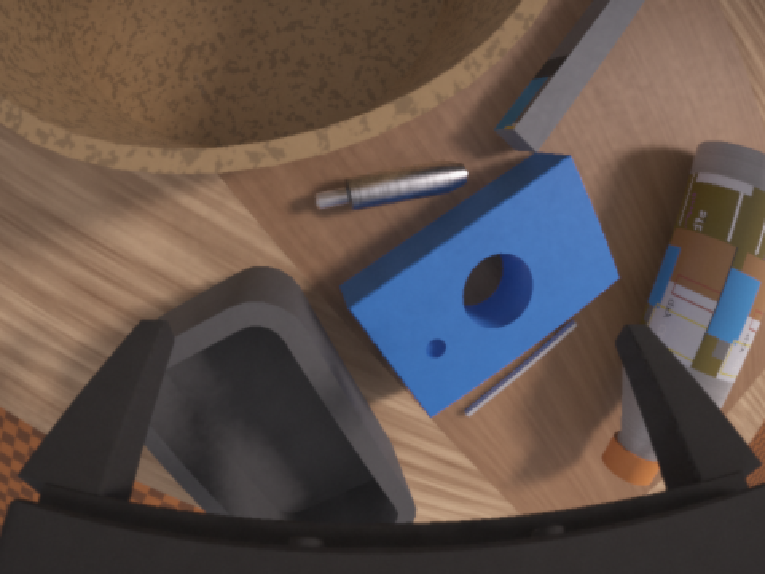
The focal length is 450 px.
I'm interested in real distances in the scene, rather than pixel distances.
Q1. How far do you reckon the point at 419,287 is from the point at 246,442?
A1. 3.6 inches

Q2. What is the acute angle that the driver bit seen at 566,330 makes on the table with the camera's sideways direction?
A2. 38 degrees

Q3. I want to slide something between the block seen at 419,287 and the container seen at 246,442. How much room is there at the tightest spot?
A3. 0.5 inches

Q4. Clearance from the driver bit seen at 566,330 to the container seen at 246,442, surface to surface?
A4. 1.3 inches

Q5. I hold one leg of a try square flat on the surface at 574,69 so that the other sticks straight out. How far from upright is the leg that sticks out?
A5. 0 degrees

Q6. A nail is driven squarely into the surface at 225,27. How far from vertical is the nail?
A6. 0 degrees

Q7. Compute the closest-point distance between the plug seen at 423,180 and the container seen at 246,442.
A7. 1.0 inches

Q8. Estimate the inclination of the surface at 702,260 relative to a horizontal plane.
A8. 75 degrees

